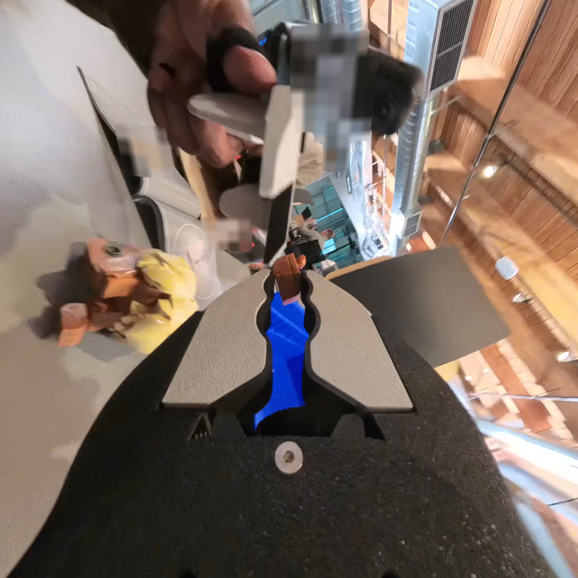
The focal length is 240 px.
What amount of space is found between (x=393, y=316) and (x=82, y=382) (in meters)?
0.597

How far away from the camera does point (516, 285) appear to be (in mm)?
3603

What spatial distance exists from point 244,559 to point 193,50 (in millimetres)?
238

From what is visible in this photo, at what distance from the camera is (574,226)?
250.8cm

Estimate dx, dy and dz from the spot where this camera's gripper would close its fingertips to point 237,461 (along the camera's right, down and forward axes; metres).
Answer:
(-0.010, 0.044, -0.095)

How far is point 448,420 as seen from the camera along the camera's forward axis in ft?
0.200

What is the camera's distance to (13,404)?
0.420ft

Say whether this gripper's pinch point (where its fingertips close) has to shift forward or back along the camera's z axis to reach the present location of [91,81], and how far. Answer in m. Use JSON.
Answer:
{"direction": "forward", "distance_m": 0.164}

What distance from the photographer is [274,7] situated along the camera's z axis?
4.821 m

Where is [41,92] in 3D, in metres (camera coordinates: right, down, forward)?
(-0.234, -0.186, 0.230)

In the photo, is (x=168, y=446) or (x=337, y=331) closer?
(x=168, y=446)

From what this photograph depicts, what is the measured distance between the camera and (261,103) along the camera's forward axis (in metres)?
0.125

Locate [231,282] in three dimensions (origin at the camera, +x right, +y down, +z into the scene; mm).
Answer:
(-110, -12, 468)

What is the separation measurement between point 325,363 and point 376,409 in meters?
0.018

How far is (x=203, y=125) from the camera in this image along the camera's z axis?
0.164 metres

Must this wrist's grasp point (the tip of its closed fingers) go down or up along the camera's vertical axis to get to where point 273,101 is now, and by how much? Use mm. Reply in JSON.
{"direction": "up", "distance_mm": 79}

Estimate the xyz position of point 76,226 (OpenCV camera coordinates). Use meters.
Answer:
(-0.180, -0.053, 0.205)

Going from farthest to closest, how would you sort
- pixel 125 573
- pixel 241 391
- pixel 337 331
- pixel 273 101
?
1. pixel 273 101
2. pixel 337 331
3. pixel 241 391
4. pixel 125 573

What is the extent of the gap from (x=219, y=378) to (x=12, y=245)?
189 millimetres

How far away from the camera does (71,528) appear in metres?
0.043

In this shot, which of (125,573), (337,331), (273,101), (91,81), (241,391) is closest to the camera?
(125,573)

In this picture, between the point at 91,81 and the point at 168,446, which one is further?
the point at 91,81

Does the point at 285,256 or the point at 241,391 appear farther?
the point at 285,256

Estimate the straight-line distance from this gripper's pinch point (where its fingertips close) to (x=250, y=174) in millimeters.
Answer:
105

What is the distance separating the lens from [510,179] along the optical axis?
2992 millimetres

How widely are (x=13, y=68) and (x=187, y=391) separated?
13.31 inches

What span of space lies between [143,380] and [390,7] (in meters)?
4.934
